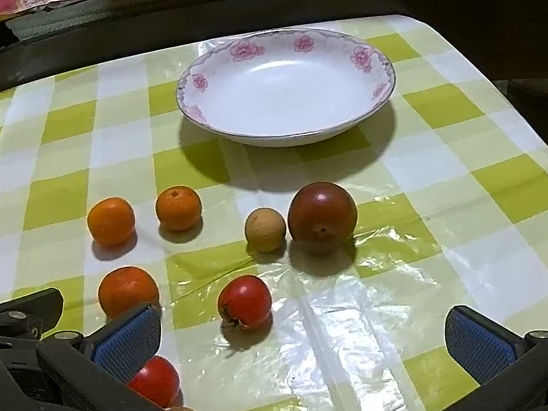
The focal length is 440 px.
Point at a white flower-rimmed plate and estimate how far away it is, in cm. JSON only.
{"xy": [286, 86], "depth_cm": 39.1}
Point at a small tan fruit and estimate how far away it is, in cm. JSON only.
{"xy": [265, 229], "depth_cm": 25.9}
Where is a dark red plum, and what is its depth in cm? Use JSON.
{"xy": [322, 217], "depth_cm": 24.6}
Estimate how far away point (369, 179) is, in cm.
31.1
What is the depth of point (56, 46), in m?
0.431
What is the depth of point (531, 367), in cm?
7.3
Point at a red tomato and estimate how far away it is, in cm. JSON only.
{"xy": [244, 301], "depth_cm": 21.9}
